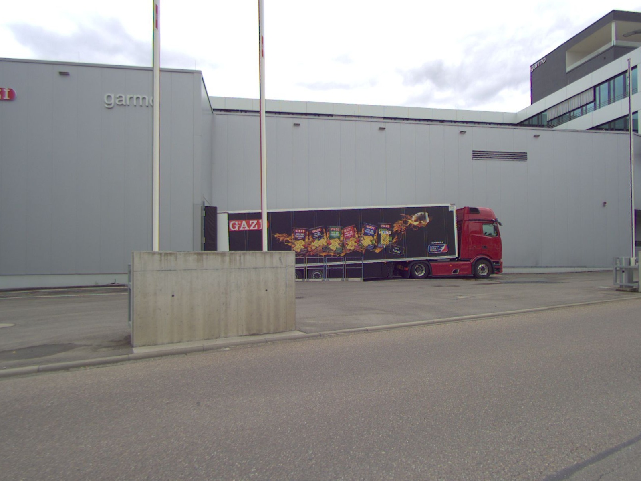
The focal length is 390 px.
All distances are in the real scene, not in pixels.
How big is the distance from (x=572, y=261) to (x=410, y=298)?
2226 centimetres

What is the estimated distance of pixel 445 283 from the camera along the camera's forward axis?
16755mm

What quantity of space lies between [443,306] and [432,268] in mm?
12677

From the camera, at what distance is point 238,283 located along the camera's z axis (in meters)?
6.55

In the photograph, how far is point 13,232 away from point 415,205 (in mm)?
19052

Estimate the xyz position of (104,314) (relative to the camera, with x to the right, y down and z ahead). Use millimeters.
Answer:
(-4705, 1543, 8500)

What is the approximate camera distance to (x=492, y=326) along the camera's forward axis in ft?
24.8

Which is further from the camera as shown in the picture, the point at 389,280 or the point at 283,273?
the point at 389,280

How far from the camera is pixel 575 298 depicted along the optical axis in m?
11.1

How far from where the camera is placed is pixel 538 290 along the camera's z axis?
43.9ft

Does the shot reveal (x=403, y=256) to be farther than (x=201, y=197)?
Yes

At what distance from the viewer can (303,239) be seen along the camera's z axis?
20436mm

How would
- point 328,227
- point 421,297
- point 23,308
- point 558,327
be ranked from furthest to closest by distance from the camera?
point 328,227
point 421,297
point 23,308
point 558,327

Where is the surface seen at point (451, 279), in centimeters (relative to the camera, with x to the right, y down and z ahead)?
(630, 179, 1906)

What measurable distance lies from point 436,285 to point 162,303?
12.1m

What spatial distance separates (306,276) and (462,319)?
11.4 m

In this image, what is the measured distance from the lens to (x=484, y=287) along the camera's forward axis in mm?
14930

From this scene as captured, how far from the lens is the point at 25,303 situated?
10.8 metres

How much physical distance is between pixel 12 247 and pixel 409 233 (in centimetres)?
1870

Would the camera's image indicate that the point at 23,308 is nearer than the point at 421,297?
Yes

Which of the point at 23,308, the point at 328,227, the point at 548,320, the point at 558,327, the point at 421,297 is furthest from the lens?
the point at 328,227

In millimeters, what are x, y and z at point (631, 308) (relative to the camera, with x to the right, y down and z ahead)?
(7660, 1610, 9842)

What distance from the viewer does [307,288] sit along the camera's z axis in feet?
47.1
